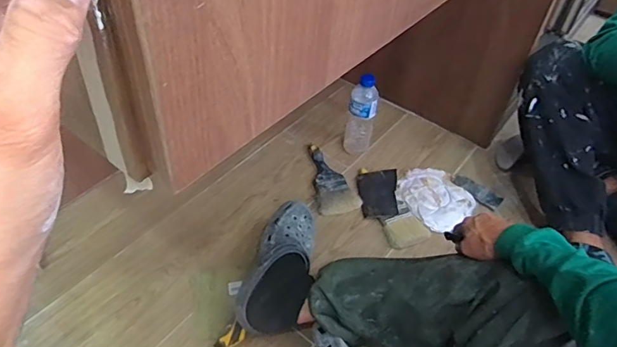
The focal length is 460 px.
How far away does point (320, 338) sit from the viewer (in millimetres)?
722

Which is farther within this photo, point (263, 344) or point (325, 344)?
point (263, 344)

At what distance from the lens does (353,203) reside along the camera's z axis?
3.387 feet

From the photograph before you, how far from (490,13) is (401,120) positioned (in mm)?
368

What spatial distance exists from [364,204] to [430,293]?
1.215ft

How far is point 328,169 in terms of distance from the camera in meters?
1.102

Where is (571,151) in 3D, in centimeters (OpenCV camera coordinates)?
(53.7, -4.6, 95.6)

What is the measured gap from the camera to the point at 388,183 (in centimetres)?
106.1

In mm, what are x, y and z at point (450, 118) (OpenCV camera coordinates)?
(381, -149, 1252)

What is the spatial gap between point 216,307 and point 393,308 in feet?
1.095

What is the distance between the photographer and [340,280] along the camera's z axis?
2.524 feet

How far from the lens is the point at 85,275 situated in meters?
0.873

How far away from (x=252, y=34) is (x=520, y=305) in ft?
1.775

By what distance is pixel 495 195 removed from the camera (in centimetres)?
109.4

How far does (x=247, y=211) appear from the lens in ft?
3.338

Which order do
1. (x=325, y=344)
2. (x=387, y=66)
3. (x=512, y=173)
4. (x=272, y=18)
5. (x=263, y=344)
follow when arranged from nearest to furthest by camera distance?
1. (x=272, y=18)
2. (x=325, y=344)
3. (x=263, y=344)
4. (x=512, y=173)
5. (x=387, y=66)

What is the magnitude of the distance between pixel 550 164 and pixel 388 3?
0.746 m

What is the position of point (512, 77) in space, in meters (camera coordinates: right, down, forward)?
(0.476, -0.224, 1.092)

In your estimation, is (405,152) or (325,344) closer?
(325,344)

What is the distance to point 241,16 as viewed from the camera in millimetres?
229

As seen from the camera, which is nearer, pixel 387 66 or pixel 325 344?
pixel 325 344

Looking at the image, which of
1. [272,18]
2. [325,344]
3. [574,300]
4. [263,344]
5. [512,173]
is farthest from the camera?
[512,173]

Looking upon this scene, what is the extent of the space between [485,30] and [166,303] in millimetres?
885
